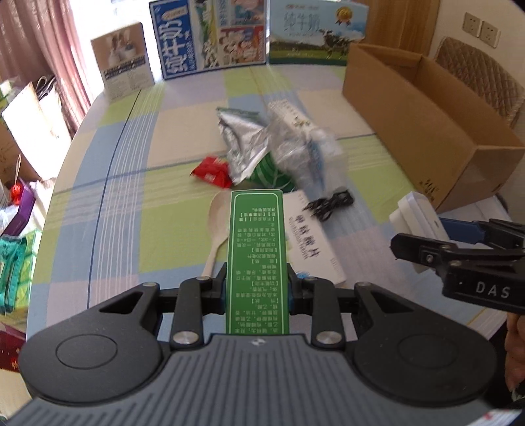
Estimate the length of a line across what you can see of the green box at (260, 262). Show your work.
Actual size ≈ 2.8 cm
Opposite edges: (227, 262), (285, 262)
Apparent size = 285 - 227 = 58 px
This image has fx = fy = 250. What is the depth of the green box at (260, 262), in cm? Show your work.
Depth = focal length * actual size / apparent size = 250 * 2.8 / 58 = 12.1 cm
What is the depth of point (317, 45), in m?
0.538
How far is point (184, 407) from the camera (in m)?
0.036
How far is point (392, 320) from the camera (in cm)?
6.2
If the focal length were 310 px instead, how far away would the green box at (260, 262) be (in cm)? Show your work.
Depth = focal length * actual size / apparent size = 310 * 2.8 / 58 = 15.0 cm
